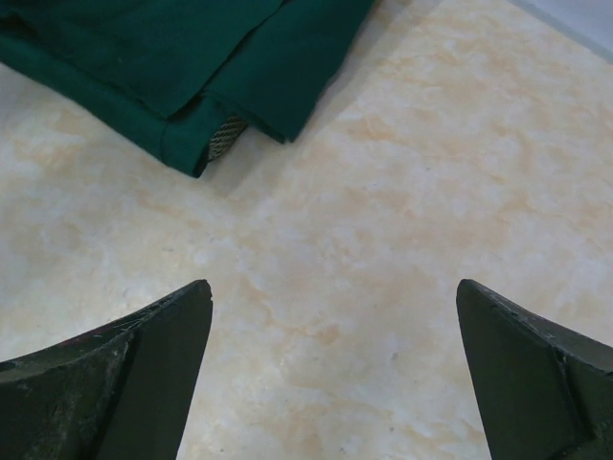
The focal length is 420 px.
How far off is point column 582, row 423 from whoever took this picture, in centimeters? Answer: 6.8 cm
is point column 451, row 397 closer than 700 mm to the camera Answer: yes
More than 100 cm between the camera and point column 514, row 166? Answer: no
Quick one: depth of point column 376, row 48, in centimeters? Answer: 45.8 cm
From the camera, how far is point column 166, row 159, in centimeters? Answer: 36.0 cm
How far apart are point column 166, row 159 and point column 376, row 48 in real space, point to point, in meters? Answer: 0.262 m
